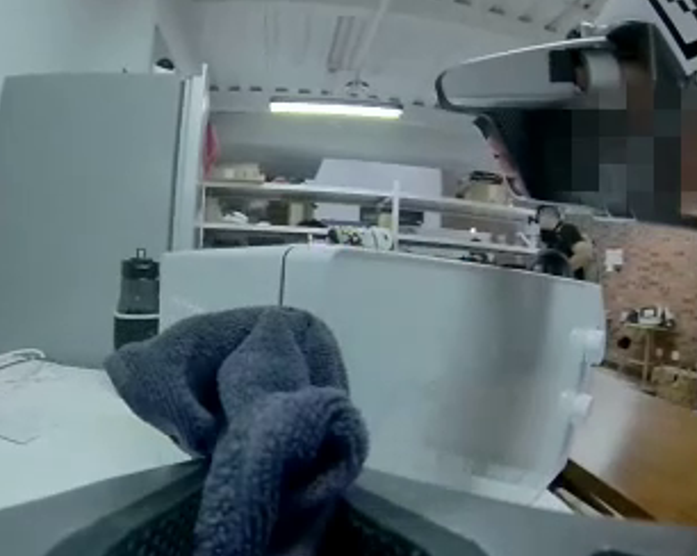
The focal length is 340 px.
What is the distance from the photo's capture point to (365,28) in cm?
239.2

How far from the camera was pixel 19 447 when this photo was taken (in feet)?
0.897

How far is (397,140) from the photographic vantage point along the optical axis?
154.35 inches

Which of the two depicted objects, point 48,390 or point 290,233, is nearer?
point 48,390

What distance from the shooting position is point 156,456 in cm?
35.1

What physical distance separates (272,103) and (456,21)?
1.581 meters

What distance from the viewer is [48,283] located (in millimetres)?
608

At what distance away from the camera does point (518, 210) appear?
3775 mm

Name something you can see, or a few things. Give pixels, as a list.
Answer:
- cloth [260,429]

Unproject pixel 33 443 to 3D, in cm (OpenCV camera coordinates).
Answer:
(-39.2, 21.8, 29.3)

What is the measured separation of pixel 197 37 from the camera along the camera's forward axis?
1959mm

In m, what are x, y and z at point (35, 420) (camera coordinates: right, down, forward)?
(-0.447, 0.214, 0.345)

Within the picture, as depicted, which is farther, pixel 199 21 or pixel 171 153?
pixel 199 21

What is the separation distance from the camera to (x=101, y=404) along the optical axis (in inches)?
17.98

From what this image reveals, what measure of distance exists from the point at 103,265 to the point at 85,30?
1.164 metres

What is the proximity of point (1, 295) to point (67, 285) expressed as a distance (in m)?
0.186

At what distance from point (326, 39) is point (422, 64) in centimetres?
90.1
